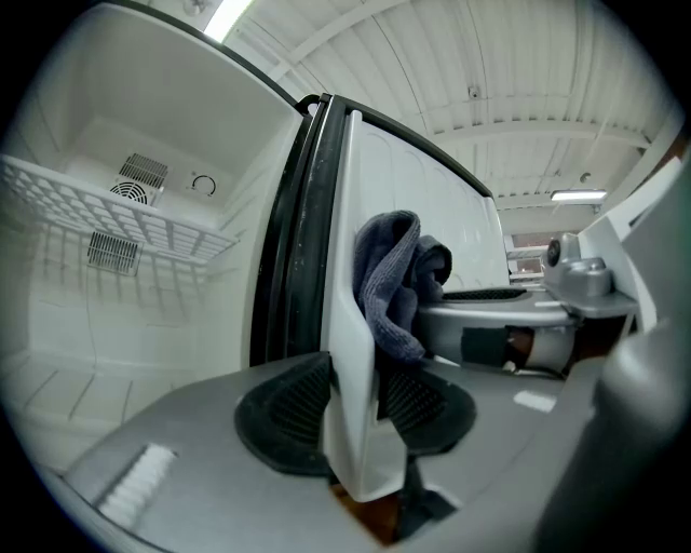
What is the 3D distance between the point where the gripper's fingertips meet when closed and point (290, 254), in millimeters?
83

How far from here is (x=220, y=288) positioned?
6.45 inches

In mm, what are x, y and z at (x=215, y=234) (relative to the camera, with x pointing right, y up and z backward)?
(-135, 39, -136)

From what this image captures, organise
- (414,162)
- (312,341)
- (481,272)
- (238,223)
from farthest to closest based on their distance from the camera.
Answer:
(481,272)
(414,162)
(238,223)
(312,341)

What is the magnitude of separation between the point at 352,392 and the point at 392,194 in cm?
19.0

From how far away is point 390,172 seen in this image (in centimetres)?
18.0

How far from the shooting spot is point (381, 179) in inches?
6.75

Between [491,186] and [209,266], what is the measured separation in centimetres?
345.2

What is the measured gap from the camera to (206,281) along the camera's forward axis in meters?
0.22

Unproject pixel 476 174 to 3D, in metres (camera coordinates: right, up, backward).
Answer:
(1.929, 1.497, -1.874)

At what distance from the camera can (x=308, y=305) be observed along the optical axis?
0.11 meters

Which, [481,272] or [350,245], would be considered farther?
[481,272]

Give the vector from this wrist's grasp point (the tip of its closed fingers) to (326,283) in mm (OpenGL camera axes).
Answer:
(-24, 46, -6)

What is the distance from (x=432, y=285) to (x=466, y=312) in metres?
0.04

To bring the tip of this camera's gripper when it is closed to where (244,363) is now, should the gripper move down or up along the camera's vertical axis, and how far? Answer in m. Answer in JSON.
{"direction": "down", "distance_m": 0.023}

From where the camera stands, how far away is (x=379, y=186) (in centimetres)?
16.8

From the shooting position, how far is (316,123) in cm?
14.4

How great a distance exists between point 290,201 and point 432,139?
7.492ft

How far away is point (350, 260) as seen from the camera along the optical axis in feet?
0.39

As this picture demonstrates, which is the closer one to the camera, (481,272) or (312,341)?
(312,341)

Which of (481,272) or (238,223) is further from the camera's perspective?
(481,272)

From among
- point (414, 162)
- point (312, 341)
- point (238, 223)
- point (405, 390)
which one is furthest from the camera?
point (414, 162)

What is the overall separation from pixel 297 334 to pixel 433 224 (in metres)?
0.20

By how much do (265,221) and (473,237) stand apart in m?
0.31

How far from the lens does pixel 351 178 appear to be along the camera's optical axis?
131mm

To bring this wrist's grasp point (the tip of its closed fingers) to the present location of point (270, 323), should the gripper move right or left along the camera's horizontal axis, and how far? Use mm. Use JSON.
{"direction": "left", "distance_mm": 62}

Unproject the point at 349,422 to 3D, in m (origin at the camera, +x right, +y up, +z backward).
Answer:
(0.000, -0.095, -0.082)
